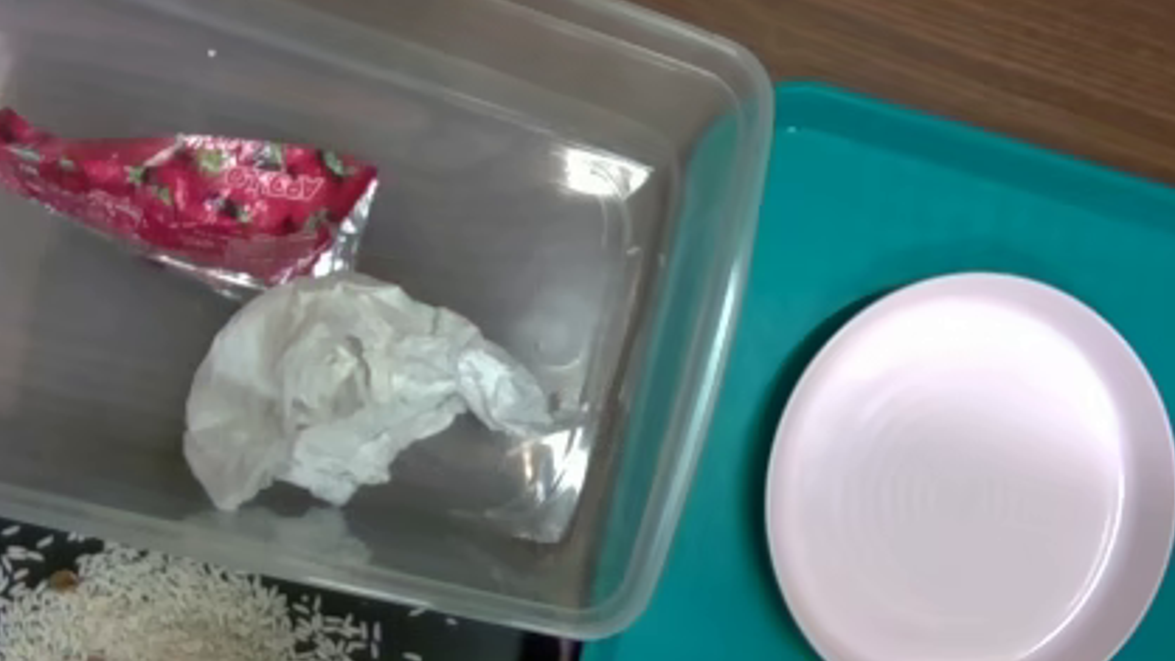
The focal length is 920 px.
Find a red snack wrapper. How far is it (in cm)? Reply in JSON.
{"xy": [240, 206], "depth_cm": 32.6}
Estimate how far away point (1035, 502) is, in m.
0.401
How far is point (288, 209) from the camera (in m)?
0.328
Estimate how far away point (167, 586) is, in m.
0.346
